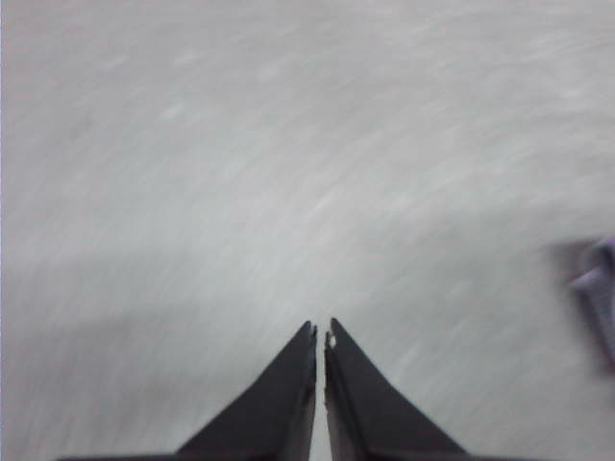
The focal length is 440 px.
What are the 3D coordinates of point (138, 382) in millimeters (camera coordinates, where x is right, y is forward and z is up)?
(-113, 275, -96)

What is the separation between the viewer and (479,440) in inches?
11.10

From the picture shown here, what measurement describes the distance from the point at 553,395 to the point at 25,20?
573mm

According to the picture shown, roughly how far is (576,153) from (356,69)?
0.775ft

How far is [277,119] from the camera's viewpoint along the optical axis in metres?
0.41

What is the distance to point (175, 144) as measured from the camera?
377 mm

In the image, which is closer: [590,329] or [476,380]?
[476,380]

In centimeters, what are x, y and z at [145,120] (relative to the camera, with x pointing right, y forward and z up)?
(-15.4, 38.7, 9.6)

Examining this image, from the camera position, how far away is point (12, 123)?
0.37 meters

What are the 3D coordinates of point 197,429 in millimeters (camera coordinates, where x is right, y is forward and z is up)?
(-74, 265, -121)

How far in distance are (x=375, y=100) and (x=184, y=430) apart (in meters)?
0.34

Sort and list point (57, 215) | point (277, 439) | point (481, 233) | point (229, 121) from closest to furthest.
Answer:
point (277, 439) < point (57, 215) < point (481, 233) < point (229, 121)

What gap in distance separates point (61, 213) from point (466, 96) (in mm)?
392

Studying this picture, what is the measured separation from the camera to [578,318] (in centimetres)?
33.9

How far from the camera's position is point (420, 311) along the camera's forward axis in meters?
0.33

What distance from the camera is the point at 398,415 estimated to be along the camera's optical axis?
0.256 feet

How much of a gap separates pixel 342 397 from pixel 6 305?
29.4 centimetres

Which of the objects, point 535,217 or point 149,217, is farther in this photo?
point 535,217

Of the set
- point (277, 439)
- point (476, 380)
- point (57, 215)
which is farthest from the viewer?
point (57, 215)

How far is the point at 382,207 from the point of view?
37.1 cm

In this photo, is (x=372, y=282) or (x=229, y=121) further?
(x=229, y=121)

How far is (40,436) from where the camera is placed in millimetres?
252

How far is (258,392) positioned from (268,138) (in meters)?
0.33
